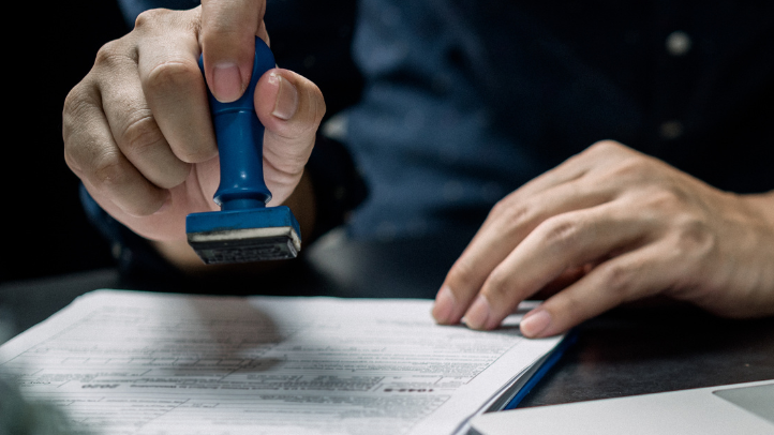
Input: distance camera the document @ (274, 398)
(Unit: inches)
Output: About 23 inches.
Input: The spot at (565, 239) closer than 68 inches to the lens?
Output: Yes.
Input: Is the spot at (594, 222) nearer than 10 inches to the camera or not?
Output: No.
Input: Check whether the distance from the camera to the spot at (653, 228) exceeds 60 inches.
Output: No.
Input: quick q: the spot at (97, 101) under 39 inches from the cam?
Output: Yes.
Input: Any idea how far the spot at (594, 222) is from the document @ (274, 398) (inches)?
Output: About 10 inches.
